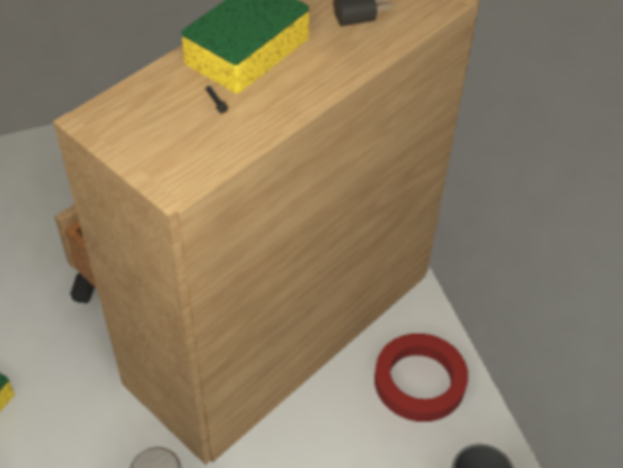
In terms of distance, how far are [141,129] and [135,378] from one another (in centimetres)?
38.5

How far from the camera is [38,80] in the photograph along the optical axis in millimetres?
2819

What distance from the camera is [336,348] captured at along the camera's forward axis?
3.845 feet

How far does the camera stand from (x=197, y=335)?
34.77 inches

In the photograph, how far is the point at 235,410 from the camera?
104.7cm

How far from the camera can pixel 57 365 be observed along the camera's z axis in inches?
45.80

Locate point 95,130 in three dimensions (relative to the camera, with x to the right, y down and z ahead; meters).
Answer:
(-0.186, -0.089, 0.806)

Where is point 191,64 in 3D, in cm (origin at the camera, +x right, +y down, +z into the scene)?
(-11.0, -15.4, 85.5)

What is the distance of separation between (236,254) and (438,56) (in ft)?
0.928

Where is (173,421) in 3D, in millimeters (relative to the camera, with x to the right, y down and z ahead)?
(-160, 216, 1073)

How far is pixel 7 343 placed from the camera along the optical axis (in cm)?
118.3

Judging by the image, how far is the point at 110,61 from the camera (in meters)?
2.881

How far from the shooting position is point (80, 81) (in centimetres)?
281.8

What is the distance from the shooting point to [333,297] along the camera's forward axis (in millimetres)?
1074
